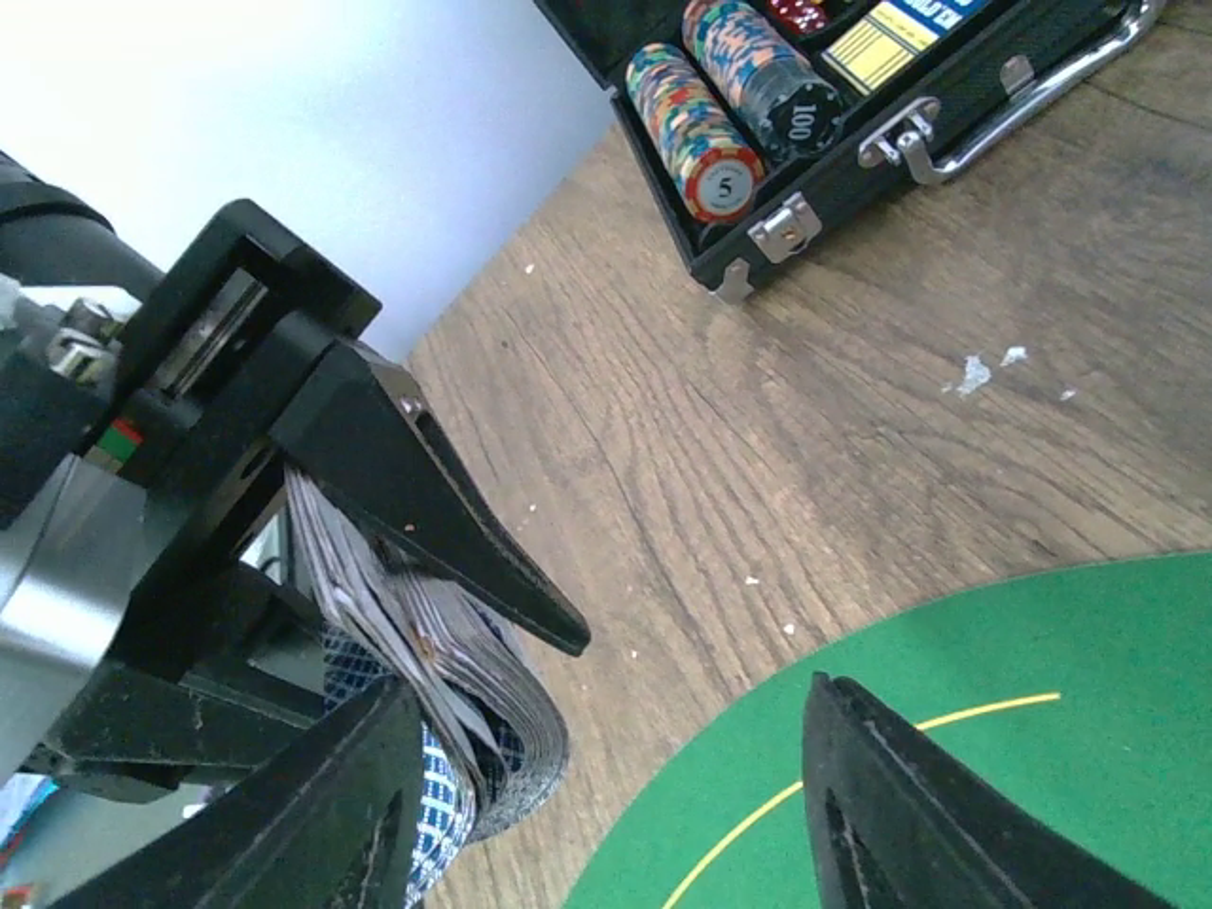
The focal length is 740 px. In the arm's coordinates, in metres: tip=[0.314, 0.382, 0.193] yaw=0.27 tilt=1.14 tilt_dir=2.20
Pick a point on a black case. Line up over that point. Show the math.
Black case: pixel (1019, 52)
Spot straight below the gripper: (983, 843)
Gap right in the picture ~ 0.092 m
Gap up in the picture ~ 0.266 m
Picture right, in the arm's axes = (cos(yaw), sin(yaw)) = (cos(0.27), sin(0.27)) = (0.964, 0.267)
Picture up, in the arm's axes = (-sin(yaw), cos(yaw)) = (-0.267, 0.964)
Move = gap right * picture right + gap up * picture up = 0.092 * (0.964, 0.267) + 0.266 * (-0.267, 0.964) = (0.018, 0.281) m
New position = tip + move = (0.314, 0.382) + (0.018, 0.281) = (0.332, 0.663) m
Distance to move = sqrt(0.018**2 + 0.281**2) = 0.282 m
Lined up to begin with (within 0.02 m)? 0.282 >= 0.02, so no
